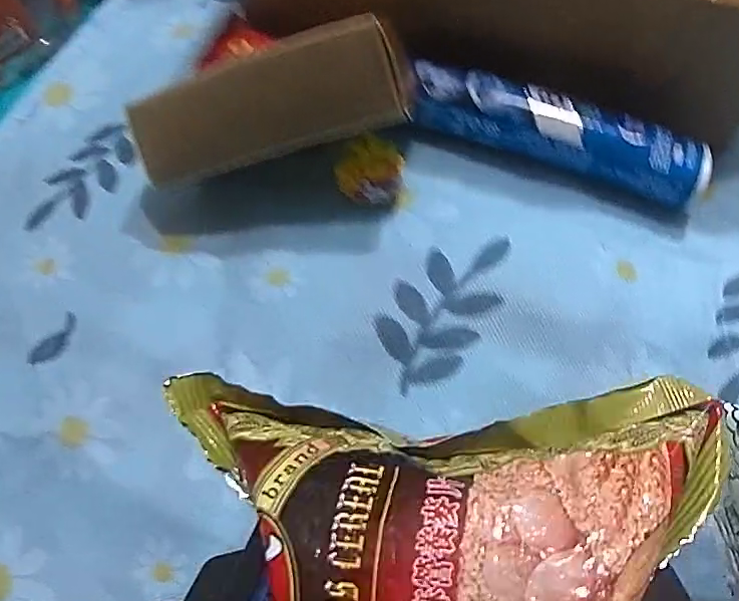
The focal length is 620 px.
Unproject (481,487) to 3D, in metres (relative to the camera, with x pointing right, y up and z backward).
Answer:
(0.016, -0.027, -0.084)

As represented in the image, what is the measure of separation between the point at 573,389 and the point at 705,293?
0.071 metres

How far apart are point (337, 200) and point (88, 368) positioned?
0.385 ft

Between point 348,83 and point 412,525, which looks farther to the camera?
point 348,83

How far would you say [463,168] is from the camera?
0.805 ft

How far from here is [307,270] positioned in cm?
23.0

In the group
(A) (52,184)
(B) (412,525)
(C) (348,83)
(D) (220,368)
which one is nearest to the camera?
(B) (412,525)

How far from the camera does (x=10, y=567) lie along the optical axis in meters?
0.187

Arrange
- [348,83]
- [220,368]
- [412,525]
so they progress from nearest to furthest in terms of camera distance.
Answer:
[412,525] < [348,83] < [220,368]

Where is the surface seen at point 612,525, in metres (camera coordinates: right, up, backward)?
(0.033, -0.031, -0.076)

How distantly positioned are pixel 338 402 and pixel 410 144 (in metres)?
0.112

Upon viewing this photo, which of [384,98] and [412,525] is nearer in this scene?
[412,525]

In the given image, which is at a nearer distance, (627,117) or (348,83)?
(348,83)

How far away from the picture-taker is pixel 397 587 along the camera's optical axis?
7.7 centimetres

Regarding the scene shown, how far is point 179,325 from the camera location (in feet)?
0.734

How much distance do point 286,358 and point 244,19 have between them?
15.9 cm

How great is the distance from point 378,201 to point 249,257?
54 millimetres

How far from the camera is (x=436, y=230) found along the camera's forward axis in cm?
23.4

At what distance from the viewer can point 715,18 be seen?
181mm

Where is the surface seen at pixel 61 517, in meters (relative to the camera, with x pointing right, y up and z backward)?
(-0.114, -0.076, -0.195)

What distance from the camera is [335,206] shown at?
24.0 cm

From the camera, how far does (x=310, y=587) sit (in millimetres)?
82

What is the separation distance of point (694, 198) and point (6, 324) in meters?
0.285
